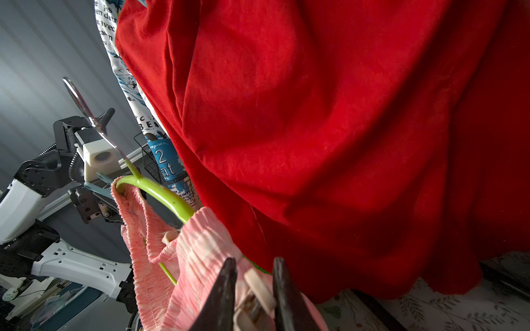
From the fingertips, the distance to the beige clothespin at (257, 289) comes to 18 mm.
